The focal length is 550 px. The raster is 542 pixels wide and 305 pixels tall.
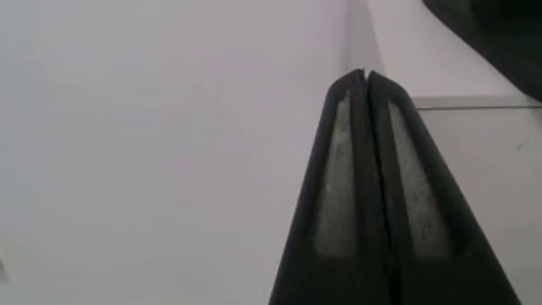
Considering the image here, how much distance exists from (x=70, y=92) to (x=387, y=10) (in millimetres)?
387

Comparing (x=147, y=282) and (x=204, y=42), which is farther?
(x=147, y=282)

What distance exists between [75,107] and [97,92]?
0.115 feet

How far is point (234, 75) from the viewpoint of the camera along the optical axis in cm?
60.3

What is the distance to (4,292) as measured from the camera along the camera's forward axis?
0.858 metres

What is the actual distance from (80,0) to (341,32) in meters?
0.266

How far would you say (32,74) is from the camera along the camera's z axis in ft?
1.984

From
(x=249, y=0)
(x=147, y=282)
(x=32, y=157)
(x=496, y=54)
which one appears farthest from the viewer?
(x=147, y=282)

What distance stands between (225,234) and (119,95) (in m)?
0.257

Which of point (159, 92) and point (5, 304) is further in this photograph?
point (5, 304)

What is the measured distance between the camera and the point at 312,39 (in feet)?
1.875

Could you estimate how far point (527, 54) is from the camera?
31.7 cm

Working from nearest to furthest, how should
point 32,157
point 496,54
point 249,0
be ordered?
point 496,54 < point 249,0 < point 32,157

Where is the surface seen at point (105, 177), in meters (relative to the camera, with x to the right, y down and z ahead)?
(-0.207, 0.031, 0.702)

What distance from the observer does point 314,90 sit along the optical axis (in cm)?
61.1

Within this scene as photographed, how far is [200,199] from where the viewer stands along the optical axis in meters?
0.727

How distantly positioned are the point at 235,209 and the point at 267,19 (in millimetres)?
284

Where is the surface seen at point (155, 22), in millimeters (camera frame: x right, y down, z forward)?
(-119, -135, 563)

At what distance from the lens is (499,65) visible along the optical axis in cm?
31.8

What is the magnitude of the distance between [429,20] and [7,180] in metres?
0.568

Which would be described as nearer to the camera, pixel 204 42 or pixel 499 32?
pixel 499 32

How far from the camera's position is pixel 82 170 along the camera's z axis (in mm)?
696

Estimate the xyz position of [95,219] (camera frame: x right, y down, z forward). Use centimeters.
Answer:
(-23.4, 8.8, 75.1)
